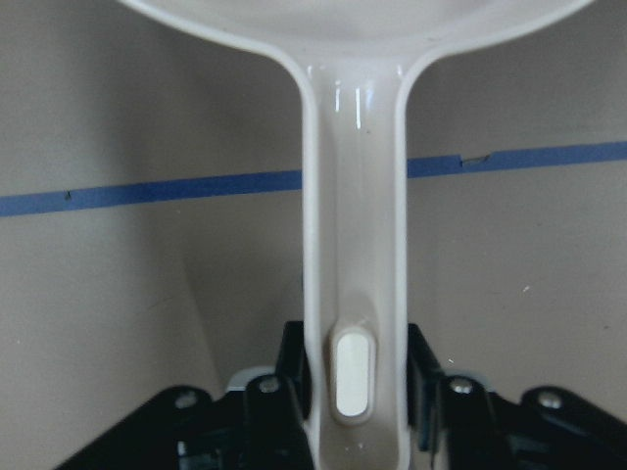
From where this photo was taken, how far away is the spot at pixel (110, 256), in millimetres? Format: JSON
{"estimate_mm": 225}

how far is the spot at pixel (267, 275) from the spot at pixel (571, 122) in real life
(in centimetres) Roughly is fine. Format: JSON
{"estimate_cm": 17}

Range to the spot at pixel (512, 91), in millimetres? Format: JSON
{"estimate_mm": 221}

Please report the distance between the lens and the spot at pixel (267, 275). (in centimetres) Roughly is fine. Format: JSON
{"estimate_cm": 24}

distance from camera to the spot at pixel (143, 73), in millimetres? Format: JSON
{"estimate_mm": 203}

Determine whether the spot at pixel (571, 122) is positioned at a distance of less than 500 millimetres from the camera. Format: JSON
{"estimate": true}

